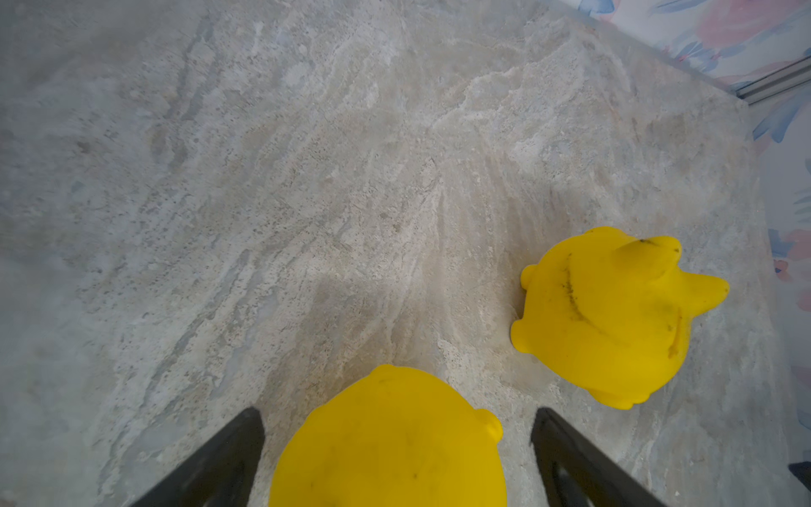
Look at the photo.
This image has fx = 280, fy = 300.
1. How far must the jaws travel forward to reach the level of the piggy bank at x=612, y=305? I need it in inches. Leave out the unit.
3.3
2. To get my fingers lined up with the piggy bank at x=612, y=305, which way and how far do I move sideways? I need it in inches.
right: 5.3
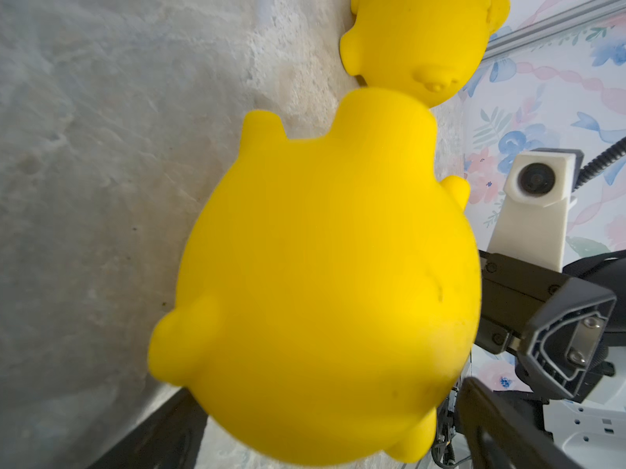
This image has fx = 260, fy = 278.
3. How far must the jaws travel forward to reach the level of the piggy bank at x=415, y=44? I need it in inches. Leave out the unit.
5.8
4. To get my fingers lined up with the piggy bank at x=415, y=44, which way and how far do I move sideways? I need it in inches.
right: 2.1
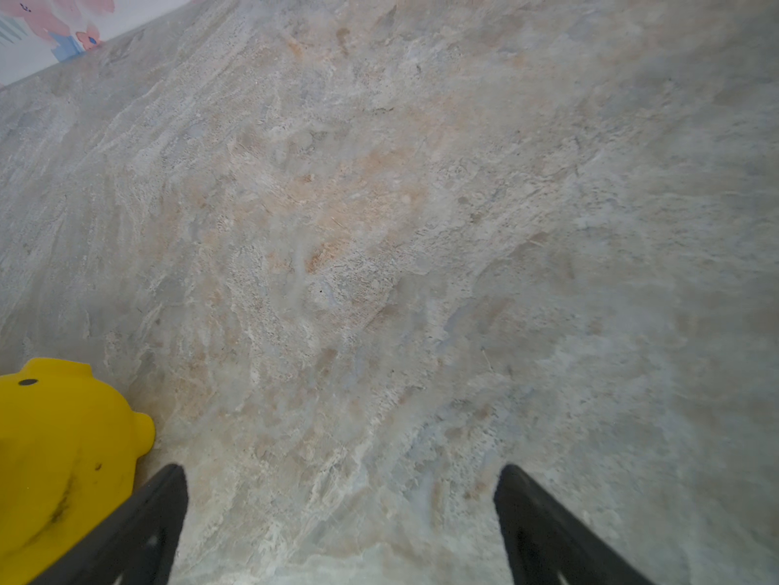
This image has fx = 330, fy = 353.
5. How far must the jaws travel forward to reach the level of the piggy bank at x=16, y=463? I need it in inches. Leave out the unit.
1.7
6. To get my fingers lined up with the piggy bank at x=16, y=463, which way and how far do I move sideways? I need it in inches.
left: 6.2
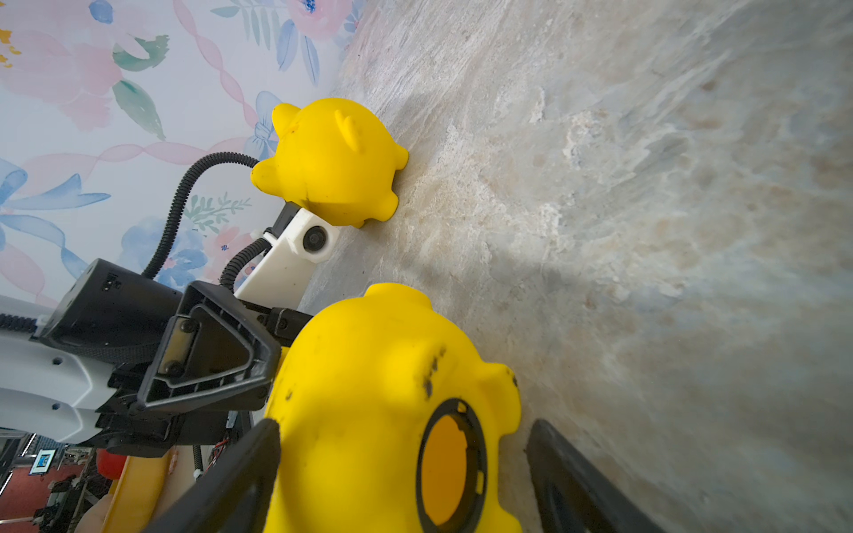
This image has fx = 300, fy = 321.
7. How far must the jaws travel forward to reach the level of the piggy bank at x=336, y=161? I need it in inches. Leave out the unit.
7.0
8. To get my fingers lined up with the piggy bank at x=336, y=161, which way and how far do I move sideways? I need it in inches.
left: 2.3
